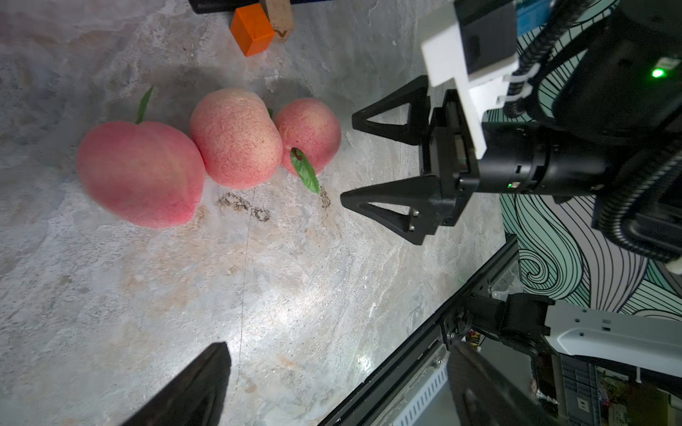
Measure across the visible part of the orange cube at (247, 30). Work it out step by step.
Real span ≈ 4.0 cm
Edges: (234, 37), (268, 20)
Apparent span = √((268 − 234)² + (37 − 20)²) = 38 px
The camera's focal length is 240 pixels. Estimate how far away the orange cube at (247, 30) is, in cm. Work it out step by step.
Distance = focal length × real span / apparent span = 240 × 4.0 / 38 = 25.3 cm
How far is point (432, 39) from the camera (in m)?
0.141
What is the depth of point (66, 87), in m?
0.186
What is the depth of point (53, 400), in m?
0.182
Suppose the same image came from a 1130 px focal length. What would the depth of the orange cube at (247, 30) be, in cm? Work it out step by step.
Distance = focal length × real span / apparent span = 1130 × 4.0 / 38 = 118.9 cm
